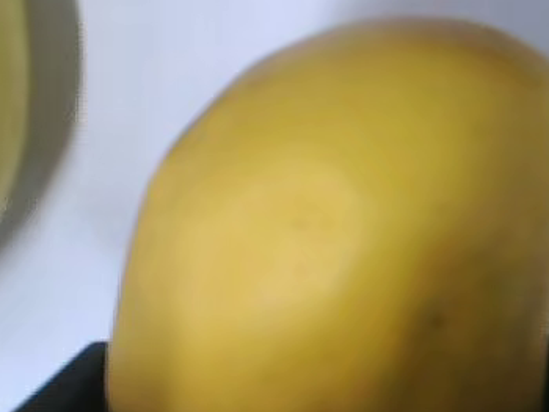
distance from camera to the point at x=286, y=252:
3 in.
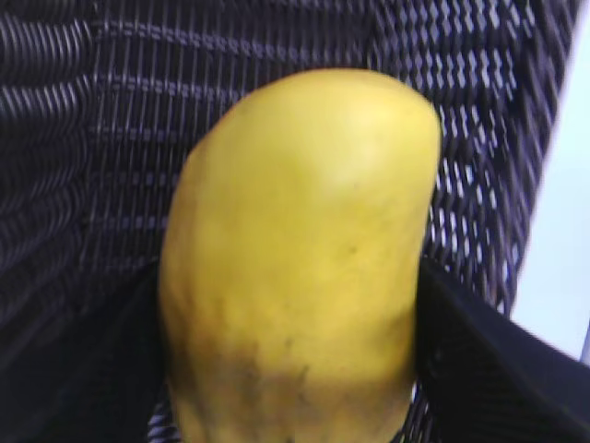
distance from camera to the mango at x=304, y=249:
3 in.
